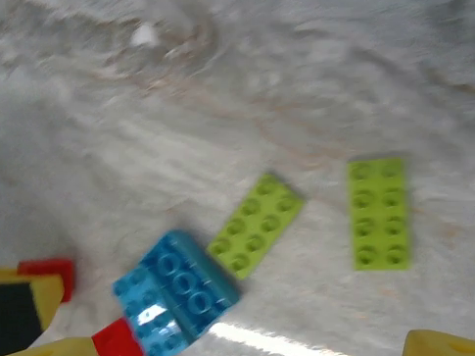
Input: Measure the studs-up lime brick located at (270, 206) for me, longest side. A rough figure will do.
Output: It measures roughly 66 millimeters.
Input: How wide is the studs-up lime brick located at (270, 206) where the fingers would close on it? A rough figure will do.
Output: Close to 30 millimeters.
